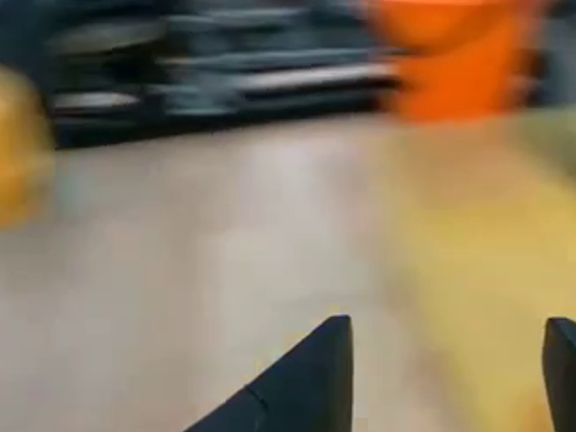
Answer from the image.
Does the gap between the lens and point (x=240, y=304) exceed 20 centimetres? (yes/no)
Yes.

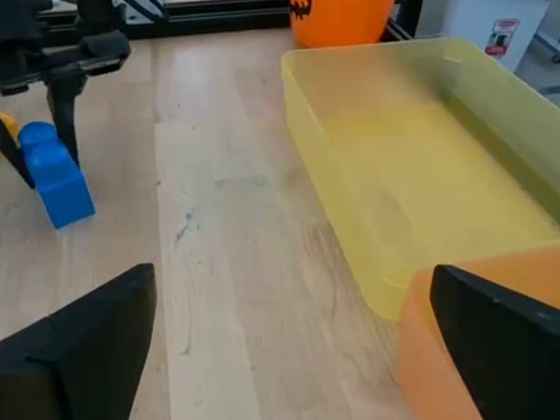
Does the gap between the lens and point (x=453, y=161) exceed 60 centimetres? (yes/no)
No.

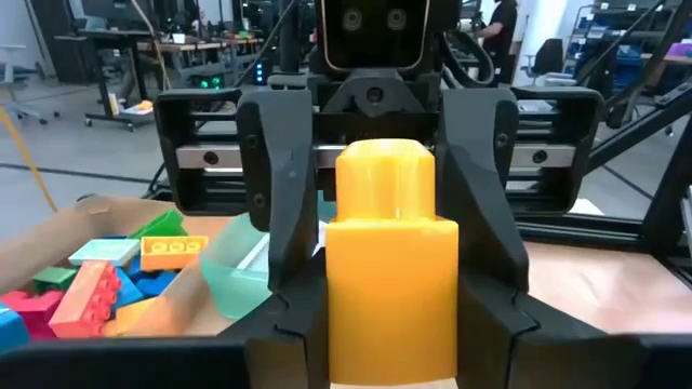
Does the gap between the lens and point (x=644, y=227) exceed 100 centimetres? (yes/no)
No.

